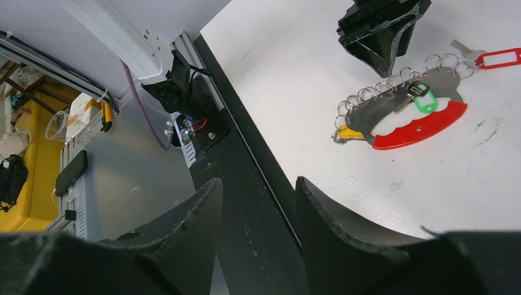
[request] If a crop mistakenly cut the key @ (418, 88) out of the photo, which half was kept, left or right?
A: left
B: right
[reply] A
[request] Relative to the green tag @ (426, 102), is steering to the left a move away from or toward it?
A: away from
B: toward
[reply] A
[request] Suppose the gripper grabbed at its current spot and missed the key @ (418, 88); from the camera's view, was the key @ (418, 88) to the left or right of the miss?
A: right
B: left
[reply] A
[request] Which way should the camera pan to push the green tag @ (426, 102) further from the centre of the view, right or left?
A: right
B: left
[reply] B
